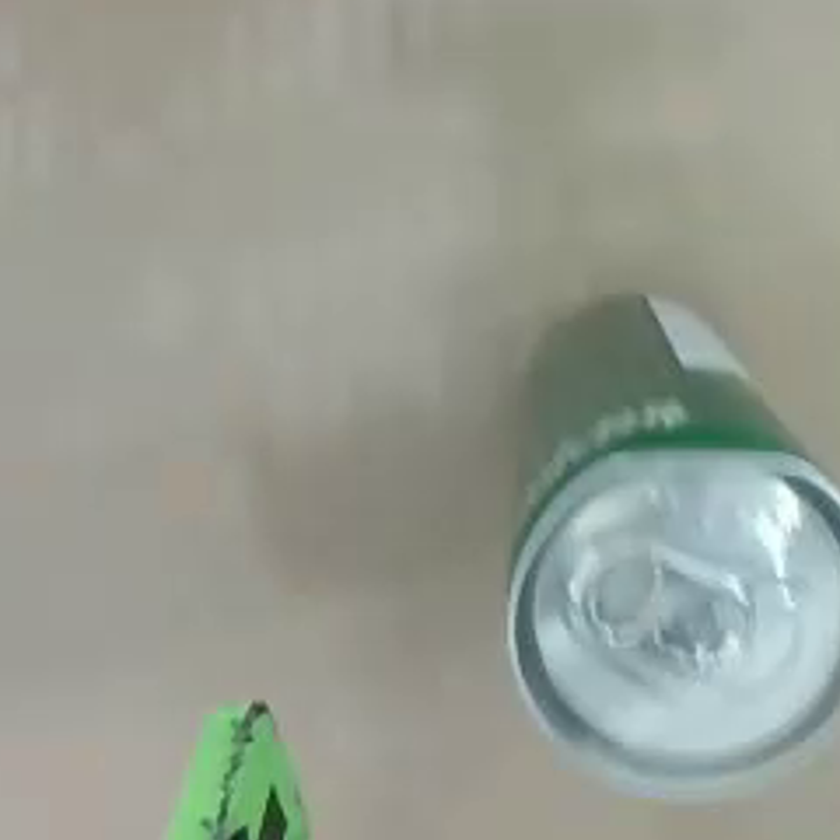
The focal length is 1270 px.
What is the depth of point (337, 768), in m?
0.32
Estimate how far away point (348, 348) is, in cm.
29.6
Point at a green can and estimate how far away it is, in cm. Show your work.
Location: (698, 603)
Edge pixels: (516, 668), (800, 447)
Apparent size = sqrt((800 - 516)^2 + (668 - 447)^2) = 360 px
Actual size ≈ 5.0 cm
Depth = focal length * actual size / apparent size = 1270 * 5.0 / 360 = 17.6 cm
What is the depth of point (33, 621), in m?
0.31
